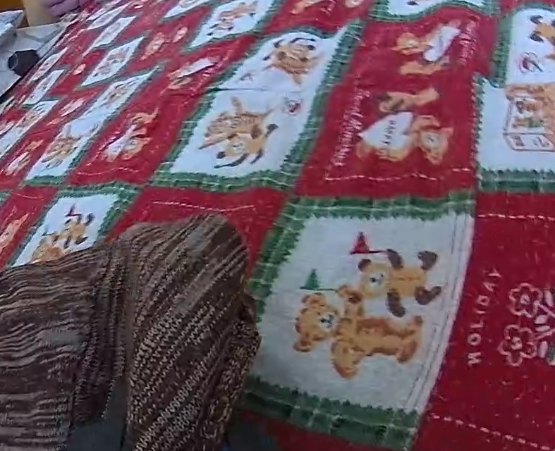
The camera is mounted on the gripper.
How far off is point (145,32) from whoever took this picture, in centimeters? roughly 43.3 cm
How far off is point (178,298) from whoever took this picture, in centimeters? roughly 11.2 cm
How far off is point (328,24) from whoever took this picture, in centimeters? roughly 25.2 cm
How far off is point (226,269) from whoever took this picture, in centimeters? roughly 12.1 cm
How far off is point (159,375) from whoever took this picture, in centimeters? roughly 9.2 cm
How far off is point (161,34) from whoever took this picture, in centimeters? roughly 39.9 cm
